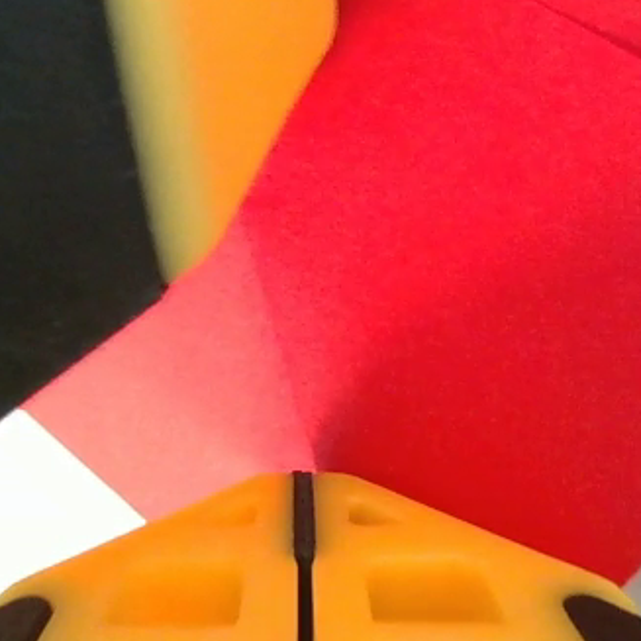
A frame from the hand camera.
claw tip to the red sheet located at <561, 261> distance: 44 mm
